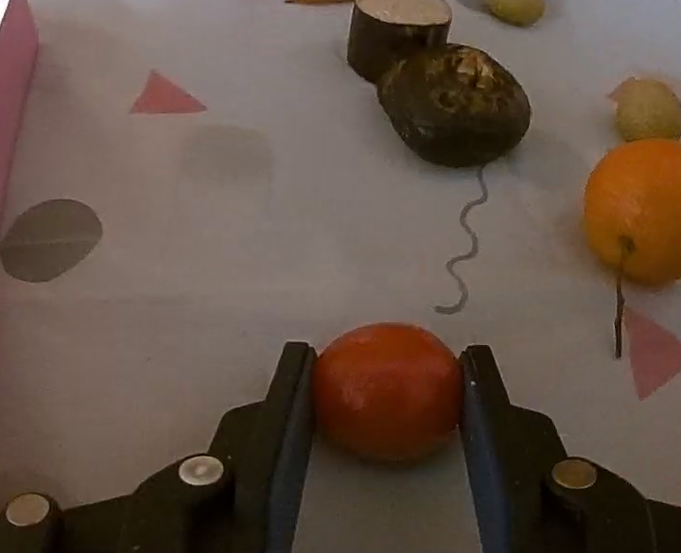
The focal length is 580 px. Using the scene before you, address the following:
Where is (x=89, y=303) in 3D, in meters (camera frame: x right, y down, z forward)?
(-0.060, 0.008, 0.131)

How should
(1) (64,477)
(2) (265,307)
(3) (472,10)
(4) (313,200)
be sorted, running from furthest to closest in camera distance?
(3) (472,10) > (4) (313,200) > (2) (265,307) > (1) (64,477)

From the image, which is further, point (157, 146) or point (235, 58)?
point (235, 58)

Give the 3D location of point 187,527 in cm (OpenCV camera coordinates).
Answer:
(-2.0, 3.4, 7.0)

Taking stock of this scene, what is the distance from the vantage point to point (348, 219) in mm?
154

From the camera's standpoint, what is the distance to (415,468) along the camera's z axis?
0.115 metres

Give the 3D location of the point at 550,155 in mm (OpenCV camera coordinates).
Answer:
(68, -39, 177)

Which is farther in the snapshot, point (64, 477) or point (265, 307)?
point (265, 307)

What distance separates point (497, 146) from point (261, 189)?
0.229 feet

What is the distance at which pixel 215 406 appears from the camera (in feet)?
0.393

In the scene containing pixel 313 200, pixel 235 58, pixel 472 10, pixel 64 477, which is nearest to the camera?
pixel 64 477

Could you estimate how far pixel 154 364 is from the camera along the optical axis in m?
0.124

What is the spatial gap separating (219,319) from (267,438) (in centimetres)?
4.8

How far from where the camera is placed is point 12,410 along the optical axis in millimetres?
113

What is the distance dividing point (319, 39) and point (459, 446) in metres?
0.155

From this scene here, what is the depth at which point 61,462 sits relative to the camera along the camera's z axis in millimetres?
108

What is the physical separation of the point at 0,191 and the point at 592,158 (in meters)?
0.185

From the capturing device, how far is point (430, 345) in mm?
111

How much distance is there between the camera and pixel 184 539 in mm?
68

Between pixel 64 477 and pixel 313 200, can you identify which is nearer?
pixel 64 477

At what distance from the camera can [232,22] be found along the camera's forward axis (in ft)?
0.670

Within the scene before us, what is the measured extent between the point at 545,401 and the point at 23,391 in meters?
0.118

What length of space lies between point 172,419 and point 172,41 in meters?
0.141
